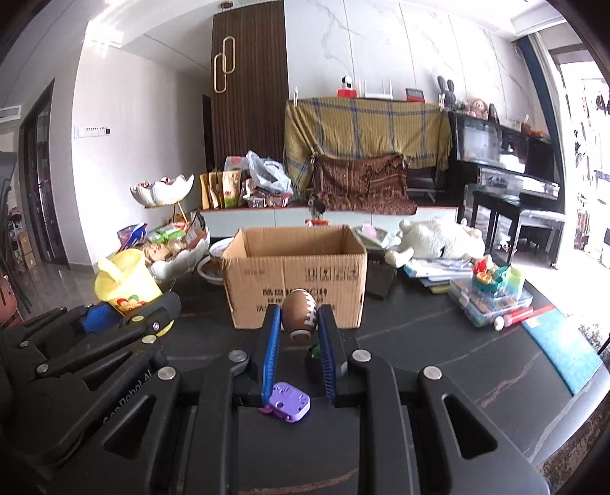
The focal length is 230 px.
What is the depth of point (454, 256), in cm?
53.1
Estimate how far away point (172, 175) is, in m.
2.860
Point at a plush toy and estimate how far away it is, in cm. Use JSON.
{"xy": [429, 239], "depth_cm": 53.9}
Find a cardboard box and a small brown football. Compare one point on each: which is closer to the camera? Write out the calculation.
Cardboard box: pixel (265, 262), depth ≈ 35.4 cm
Small brown football: pixel (299, 318), depth ≈ 11.1 cm
Comparison: 11.1 < 35.4
Closer to the camera: small brown football
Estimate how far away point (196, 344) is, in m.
0.376
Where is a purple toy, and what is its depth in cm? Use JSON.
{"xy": [289, 403], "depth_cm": 24.4}
